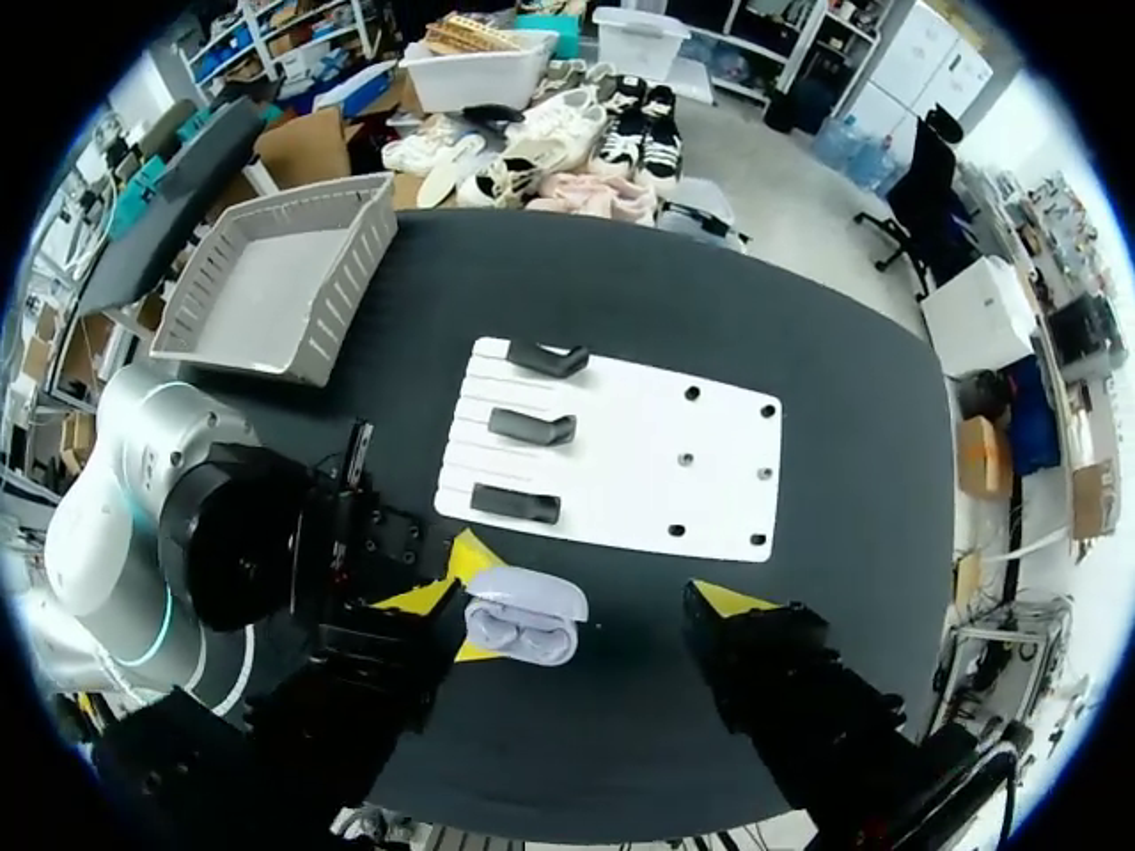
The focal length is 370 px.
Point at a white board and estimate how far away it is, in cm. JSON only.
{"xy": [671, 474], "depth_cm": 30.9}
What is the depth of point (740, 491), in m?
0.310
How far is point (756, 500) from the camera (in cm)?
30.9
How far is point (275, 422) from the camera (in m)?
0.305
